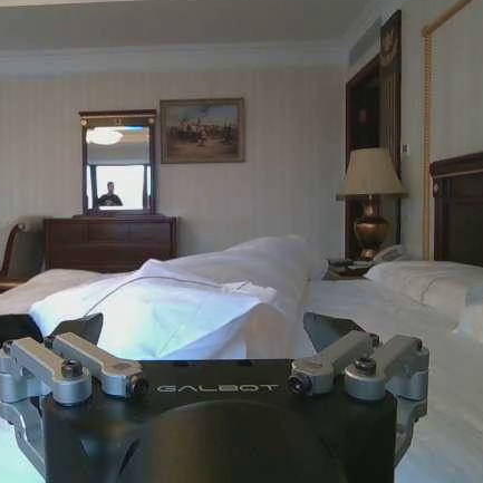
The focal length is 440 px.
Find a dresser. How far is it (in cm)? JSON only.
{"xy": [115, 243], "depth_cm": 377.1}
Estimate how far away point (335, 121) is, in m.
4.076
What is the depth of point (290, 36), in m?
3.918
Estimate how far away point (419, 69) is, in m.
2.623
